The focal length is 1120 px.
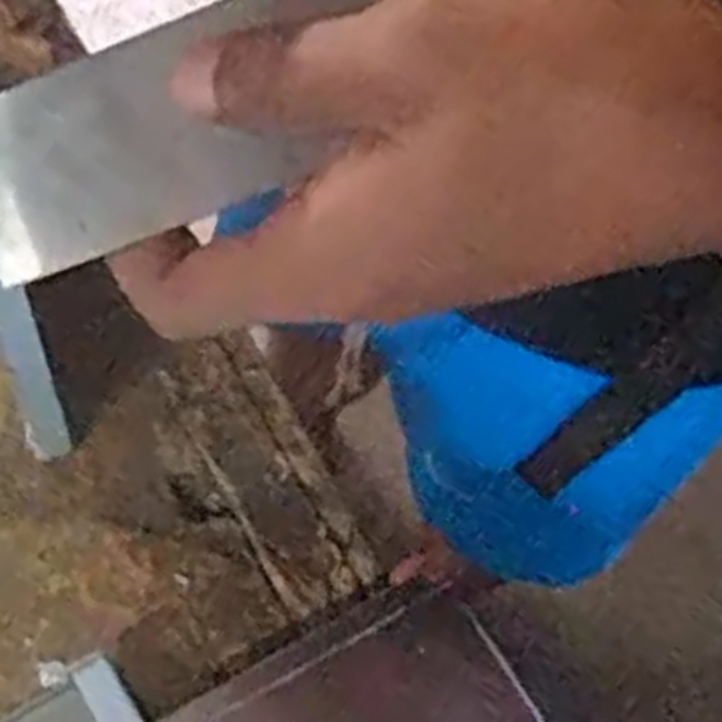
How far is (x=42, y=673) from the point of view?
0.471 metres

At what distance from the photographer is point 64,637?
480mm

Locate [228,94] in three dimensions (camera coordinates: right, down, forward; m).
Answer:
(-0.030, -0.058, 0.252)

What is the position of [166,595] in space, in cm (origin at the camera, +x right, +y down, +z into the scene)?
(-8.8, 10.6, 49.3)

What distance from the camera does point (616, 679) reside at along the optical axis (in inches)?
57.09

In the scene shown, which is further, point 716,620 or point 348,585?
point 716,620

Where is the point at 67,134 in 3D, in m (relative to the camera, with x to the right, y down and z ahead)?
(-0.069, -0.053, 0.264)

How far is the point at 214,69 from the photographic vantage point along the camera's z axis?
0.251m

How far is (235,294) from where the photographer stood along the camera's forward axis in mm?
238

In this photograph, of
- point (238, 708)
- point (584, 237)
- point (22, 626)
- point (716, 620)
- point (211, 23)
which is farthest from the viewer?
point (716, 620)

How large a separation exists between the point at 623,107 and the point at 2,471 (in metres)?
0.370

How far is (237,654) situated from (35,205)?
0.278m

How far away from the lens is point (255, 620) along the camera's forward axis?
0.491 metres

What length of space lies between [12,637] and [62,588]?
0.101ft

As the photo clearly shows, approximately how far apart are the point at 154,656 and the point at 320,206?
1.008ft

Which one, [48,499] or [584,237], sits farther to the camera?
[48,499]

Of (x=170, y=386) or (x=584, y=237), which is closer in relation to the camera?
(x=584, y=237)

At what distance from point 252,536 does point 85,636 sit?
88mm

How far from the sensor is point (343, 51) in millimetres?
229

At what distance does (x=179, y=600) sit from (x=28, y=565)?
0.071 metres

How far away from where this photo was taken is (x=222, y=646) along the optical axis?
1.592ft

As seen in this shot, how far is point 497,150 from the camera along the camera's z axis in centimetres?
22.0

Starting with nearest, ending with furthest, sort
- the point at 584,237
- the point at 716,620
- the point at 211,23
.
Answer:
the point at 584,237 < the point at 211,23 < the point at 716,620
